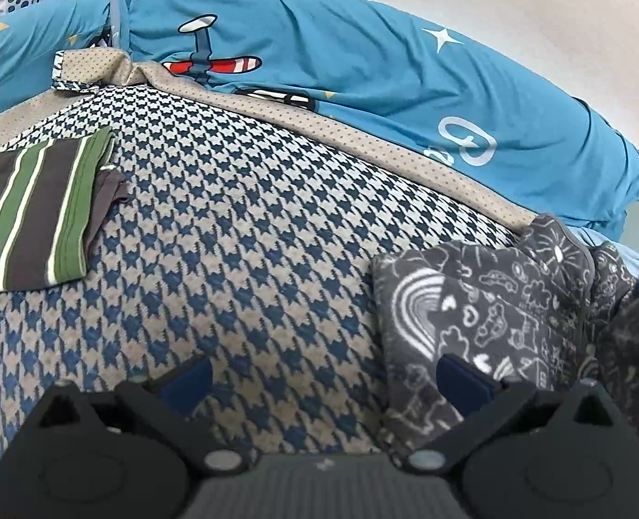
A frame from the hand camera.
Tell me how far it is between point (x=283, y=427) and point (x=581, y=160). In metres, please.
Answer: 0.427 m
Let me check the distance from point (x=368, y=260) to point (x=431, y=23). In metres, please.
Answer: 0.312 m
please estimate depth for point (x=431, y=23)
In metres, please.
Answer: 0.335 m
Point (x=255, y=250) closer than 0.1 m to the lens? Return a boolean.
Answer: false
